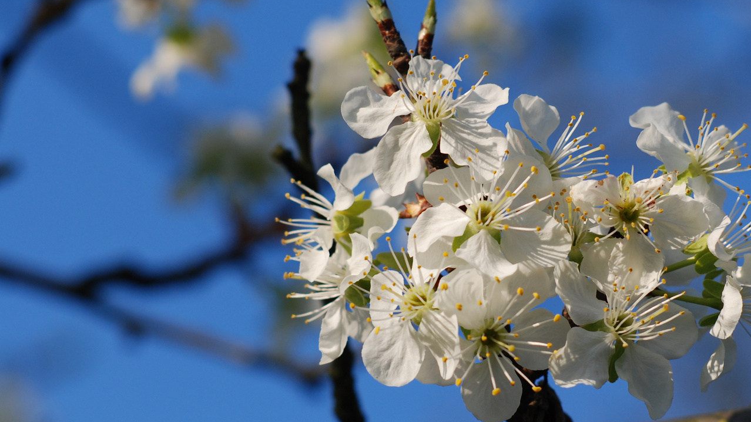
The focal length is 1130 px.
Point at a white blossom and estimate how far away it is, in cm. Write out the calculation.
Location: (621, 328)
Edges: (585, 258), (661, 415)
Size in pixels = √((661 − 585)² + (415 − 258)²) = 174 px
True size ≈ 2.2 cm
Depth = focal length × true size / size in pixels = 1130 × 2.2 / 174 = 14.3 cm
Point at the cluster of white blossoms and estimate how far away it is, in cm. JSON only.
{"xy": [532, 249], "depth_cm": 14.1}
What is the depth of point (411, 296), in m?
0.15
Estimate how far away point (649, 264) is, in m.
0.14
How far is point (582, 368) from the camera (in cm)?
14.2
